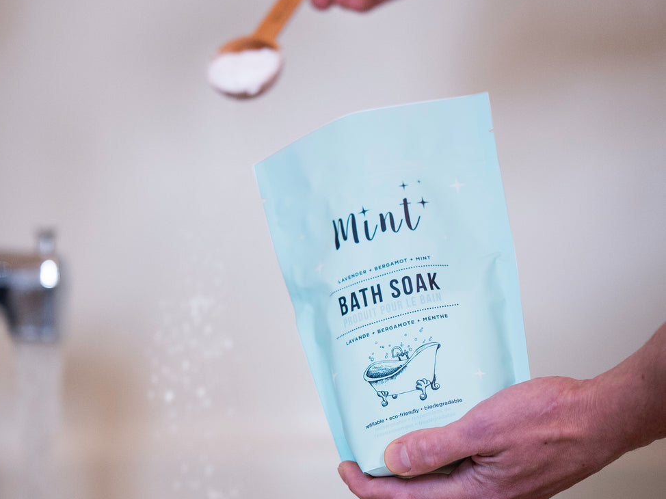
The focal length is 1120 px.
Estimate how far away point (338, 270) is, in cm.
59.1
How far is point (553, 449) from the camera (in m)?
0.60
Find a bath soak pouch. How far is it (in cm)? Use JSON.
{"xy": [396, 268], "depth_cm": 58.0}
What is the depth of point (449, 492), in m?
0.62
